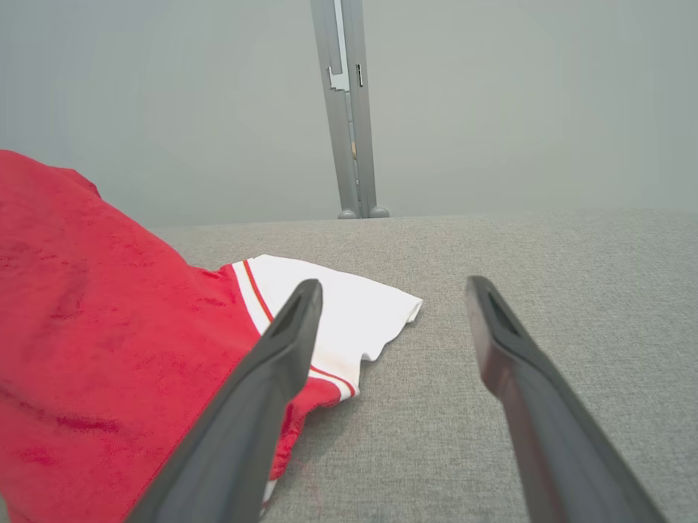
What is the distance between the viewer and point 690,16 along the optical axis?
0.508m

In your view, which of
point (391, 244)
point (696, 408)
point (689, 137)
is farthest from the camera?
point (689, 137)

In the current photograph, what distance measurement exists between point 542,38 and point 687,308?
50.6 cm

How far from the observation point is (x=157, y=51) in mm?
630

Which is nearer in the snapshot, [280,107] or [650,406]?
[650,406]

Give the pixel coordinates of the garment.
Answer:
[55,305]

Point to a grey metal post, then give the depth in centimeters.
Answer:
[348,106], 65.2 centimeters

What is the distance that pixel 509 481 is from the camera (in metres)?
0.168

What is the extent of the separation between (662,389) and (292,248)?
31.3 cm

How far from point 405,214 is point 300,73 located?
0.326 meters

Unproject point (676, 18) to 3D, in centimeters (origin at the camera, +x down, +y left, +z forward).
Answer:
(-38.8, -51.8, 51.1)

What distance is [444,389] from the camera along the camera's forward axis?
0.212 m

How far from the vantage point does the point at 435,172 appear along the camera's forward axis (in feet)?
2.288

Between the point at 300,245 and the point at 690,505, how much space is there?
0.337m

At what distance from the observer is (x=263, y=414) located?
0.070 metres

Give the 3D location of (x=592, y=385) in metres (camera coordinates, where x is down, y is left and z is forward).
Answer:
(0.074, -0.143, 0.202)

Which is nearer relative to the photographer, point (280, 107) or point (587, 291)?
point (587, 291)

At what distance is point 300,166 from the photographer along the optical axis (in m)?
0.720

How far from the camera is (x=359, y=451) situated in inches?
7.46
